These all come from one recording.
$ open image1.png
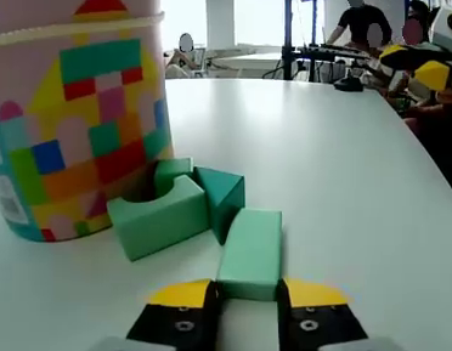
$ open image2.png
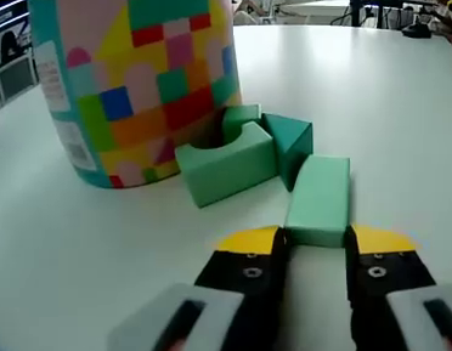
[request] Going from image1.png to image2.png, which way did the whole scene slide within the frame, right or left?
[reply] Right
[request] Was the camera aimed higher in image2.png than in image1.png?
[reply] No
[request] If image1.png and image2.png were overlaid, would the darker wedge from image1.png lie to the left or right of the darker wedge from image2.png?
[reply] Left
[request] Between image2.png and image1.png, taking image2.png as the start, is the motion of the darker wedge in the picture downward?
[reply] Yes
